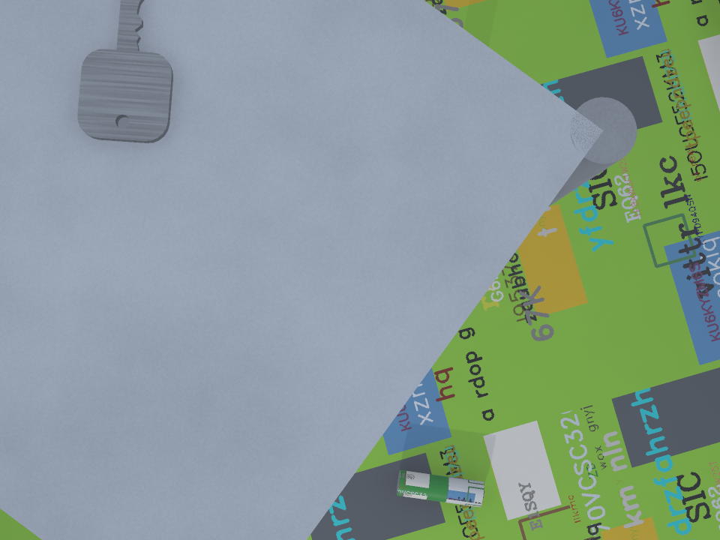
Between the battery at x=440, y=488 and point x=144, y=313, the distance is 616 millimetres.
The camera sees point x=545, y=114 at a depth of 324 millimetres.
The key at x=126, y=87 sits 319 millimetres from the camera.
